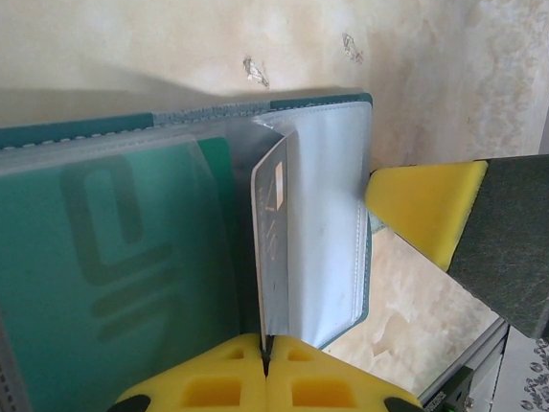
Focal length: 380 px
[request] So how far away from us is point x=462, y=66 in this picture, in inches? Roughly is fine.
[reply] Roughly 9 inches.
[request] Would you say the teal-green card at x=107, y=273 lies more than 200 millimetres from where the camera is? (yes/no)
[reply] No.
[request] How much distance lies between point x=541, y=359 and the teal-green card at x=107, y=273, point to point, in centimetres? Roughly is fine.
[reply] Roughly 63 centimetres.
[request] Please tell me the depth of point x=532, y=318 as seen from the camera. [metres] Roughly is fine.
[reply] Roughly 0.11 metres.
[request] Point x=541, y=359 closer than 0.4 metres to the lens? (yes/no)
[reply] No.
